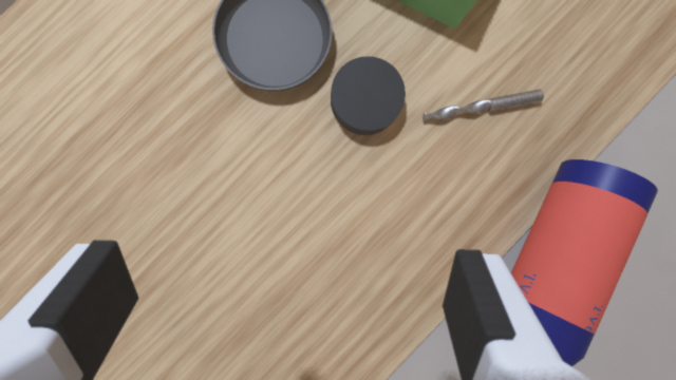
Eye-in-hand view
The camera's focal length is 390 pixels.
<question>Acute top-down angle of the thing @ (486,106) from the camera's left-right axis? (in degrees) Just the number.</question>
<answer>11</answer>
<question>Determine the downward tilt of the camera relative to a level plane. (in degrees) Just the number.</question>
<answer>87</answer>
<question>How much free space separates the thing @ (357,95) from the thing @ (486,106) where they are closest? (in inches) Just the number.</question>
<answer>0.6</answer>
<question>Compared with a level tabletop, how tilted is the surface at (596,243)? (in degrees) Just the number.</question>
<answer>14</answer>
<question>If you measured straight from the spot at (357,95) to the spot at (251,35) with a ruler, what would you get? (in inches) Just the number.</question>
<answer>3.3</answer>
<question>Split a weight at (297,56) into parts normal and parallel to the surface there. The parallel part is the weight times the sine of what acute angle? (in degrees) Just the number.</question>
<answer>0</answer>
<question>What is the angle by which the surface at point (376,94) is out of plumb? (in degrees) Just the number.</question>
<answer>90</answer>
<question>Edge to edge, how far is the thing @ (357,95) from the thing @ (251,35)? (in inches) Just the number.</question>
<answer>0.4</answer>
